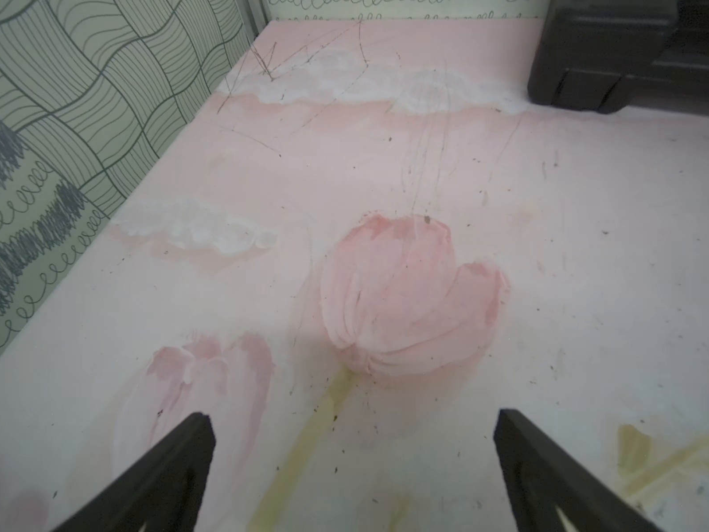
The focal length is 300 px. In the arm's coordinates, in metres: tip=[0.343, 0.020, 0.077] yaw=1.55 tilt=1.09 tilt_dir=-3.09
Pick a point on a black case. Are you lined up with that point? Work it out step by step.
Black case: pixel (652, 55)
Spot straight below the gripper: (372, 449)
Error right in the image: about 0.198 m
Error up in the image: about 0.204 m
Image right, in the arm's axes = (cos(yaw), sin(yaw)) = (cos(1.55), sin(1.55)) = (0.021, 1.000)
Image up, in the arm's axes = (-sin(yaw), cos(yaw)) = (-1.000, 0.021)
Move = error right * image right + error up * image up = 0.198 * (0.021, 1.000) + 0.204 * (-1.000, 0.021) = (-0.200, 0.202) m
Goal = tip + move = (0.343, 0.020) + (-0.200, 0.202) = (0.143, 0.222) m
Distance to move = sqrt((-0.200)^2 + 0.202^2) = 0.284 m
Lined up (within 0.02 m)? 0.284 >= 0.02, so no
